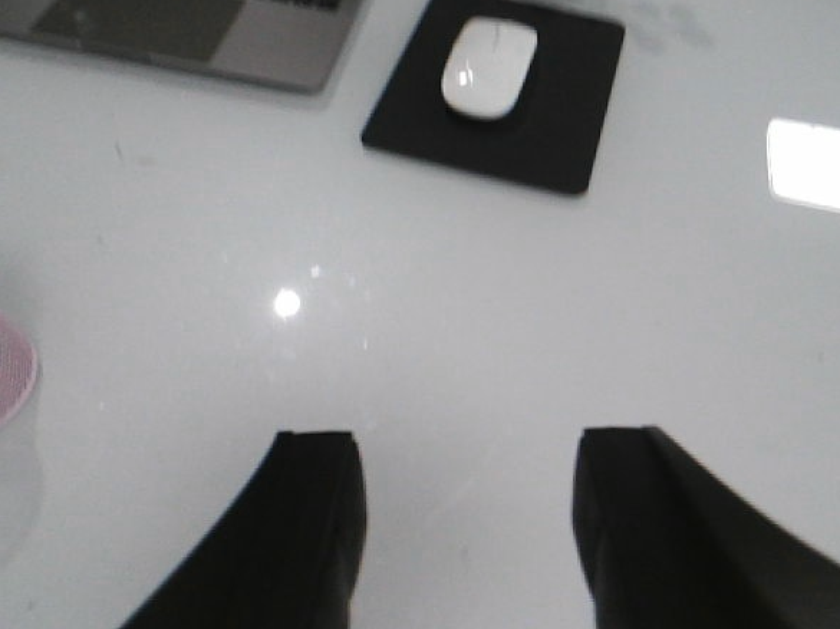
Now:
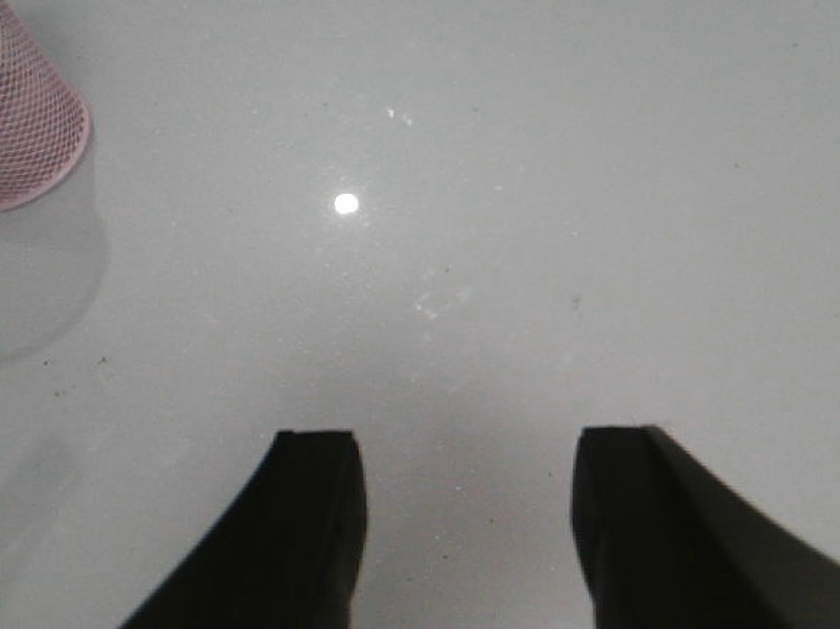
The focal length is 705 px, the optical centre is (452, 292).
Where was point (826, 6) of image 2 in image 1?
[690, 290]
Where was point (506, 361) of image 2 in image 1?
out of view
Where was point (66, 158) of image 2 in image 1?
[14, 408]
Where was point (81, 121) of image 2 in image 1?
[28, 365]
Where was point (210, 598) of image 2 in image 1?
on the gripper
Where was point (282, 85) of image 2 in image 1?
[221, 339]
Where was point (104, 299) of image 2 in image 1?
[35, 554]
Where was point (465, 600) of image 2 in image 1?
out of view
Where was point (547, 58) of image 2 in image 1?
[456, 325]
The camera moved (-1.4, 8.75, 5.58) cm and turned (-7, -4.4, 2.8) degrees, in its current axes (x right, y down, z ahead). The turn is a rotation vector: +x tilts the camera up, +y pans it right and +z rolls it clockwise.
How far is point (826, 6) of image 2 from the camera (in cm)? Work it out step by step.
Match in image 1: (690, 290)
Lens distortion: small
With the camera's turn undone = (690, 290) rotated by (7, 4.4, -2.8) degrees = (752, 189)
Parallax in y = 189 - 6 = 183 px
Pixels from centre = 189 - 292 = -103 px
Depth = (focal length * move down - pixels from centre * move ahead) / parallax = (705 * 8.75 - (-103) * 5.58) / 183 = (6168.75 - (-574.74)) / 183 = 6743.49 / 183 = 36.8 cm
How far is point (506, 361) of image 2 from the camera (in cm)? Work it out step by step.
Match in image 1: out of view, so can't triangulate
Estimated depth: about 29.4 cm
